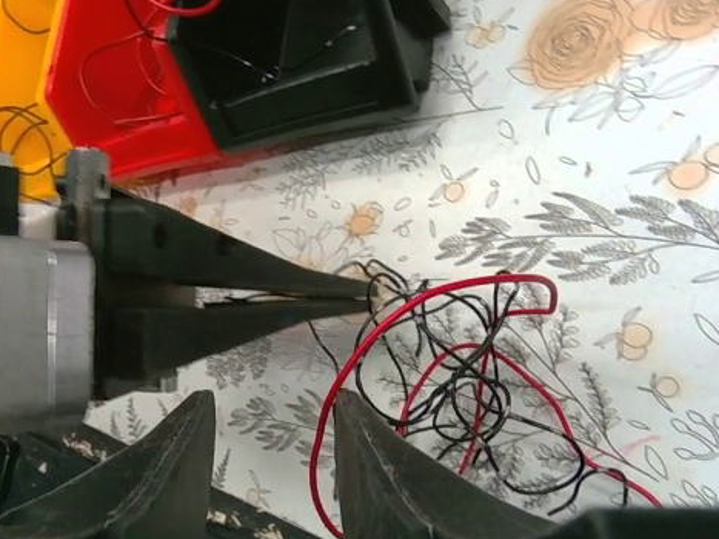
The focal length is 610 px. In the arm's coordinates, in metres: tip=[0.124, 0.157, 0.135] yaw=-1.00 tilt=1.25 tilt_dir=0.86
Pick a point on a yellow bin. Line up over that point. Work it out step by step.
Yellow bin: at (13, 122)
Spot straight below the gripper: (478, 441)
Offset right in the image ≈ -0.329 m
Offset up in the image ≈ 0.261 m
Image right, in the arm's axes = (cos(yaw), sin(yaw)) = (cos(-1.00), sin(-1.00)) = (0.540, -0.841)
Image up, in the arm's axes = (-sin(yaw), cos(yaw)) = (0.841, 0.540)
Move = offset right × image right + offset up × image up = -0.329 × (0.540, -0.841) + 0.261 × (0.841, 0.540) = (0.042, 0.418) m
New position = tip + move = (0.124, 0.157) + (0.042, 0.418) = (0.166, 0.575) m
Distance to move = √(0.042² + 0.418²) = 0.420 m
Lined up already (within 0.02 m)? 0.420 ≥ 0.02, so no
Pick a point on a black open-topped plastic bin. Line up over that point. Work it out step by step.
Black open-topped plastic bin: at (314, 45)
Spot straight below the gripper: (478, 441)
Offset right in the image ≈ -0.071 m
Offset up in the image ≈ 0.224 m
Image right, in the arm's axes = (cos(yaw), sin(yaw)) = (cos(-1.00), sin(-1.00)) = (0.540, -0.841)
Image up, in the arm's axes = (-sin(yaw), cos(yaw)) = (0.841, 0.540)
Move = offset right × image right + offset up × image up = -0.071 × (0.540, -0.841) + 0.224 × (0.841, 0.540) = (0.150, 0.181) m
New position = tip + move = (0.124, 0.157) + (0.150, 0.181) = (0.274, 0.338) m
Distance to move = √(0.150² + 0.181²) = 0.235 m
Lined up already (within 0.02 m)? 0.235 ≥ 0.02, so no
